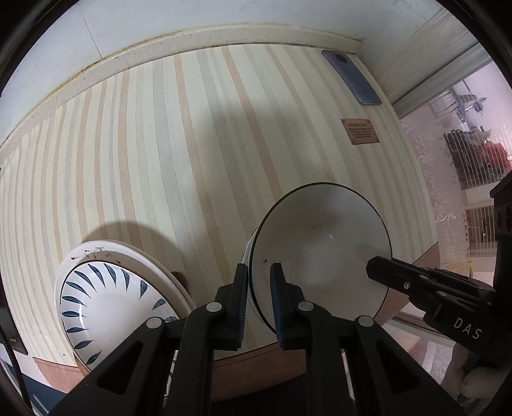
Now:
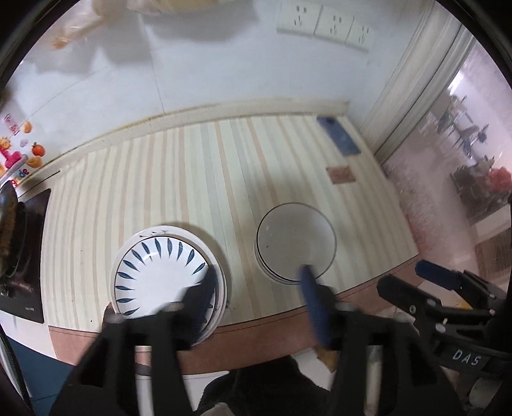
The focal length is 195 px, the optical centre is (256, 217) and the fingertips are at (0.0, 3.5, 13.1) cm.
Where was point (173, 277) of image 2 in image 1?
[129, 312]
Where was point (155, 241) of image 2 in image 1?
[92, 268]
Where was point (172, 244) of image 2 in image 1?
[115, 271]
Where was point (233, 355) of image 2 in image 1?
[228, 386]
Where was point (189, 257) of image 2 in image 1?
[141, 287]
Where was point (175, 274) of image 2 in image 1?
[131, 308]
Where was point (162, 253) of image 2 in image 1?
[106, 283]
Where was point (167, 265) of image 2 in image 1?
[118, 297]
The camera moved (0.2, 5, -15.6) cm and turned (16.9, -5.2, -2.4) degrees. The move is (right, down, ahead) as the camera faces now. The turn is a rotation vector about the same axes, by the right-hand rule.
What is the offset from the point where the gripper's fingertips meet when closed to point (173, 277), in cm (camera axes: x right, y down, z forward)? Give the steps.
In image 1: (129, 312)
Lens distortion: too large to triangulate
Estimated depth ~ 30.7 cm
Right of the camera ~ -14.5 cm
Down from the camera ~ 10.5 cm
Offset = (right, down, depth) - fingertips = (-14.5, 10.5, 30.7) - (0.0, 3.5, 13.1) = (-14.5, 7.0, 17.6) cm
Between the fingers? no
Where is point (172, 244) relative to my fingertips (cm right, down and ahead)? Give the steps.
In image 1: (115, 271)
Lens distortion: large, but it mostly cancels out here
With the camera's turn undone = (115, 271) rotated by (-16.9, 5.2, 2.4) degrees = (121, 328)
Disparity in y = 328 - 244 = 84 px
Pixels from centre = 328 - 217 = 111 px
Depth = (focal length * move down - pixels from centre * move ahead) / disparity = (195 * 5 - 111 * (-15.6)) / 84 = (975 - (-1731.6)) / 84 = 2706.6 / 84 = 32.2 cm
Right of the camera ~ -14.8 cm
Down from the camera ~ 4.7 cm
Offset = (right, down, depth) - fingertips = (-14.8, 4.7, 32.2) - (0.0, 3.5, 13.1) = (-14.8, 1.2, 19.1) cm
Between the fingers? no
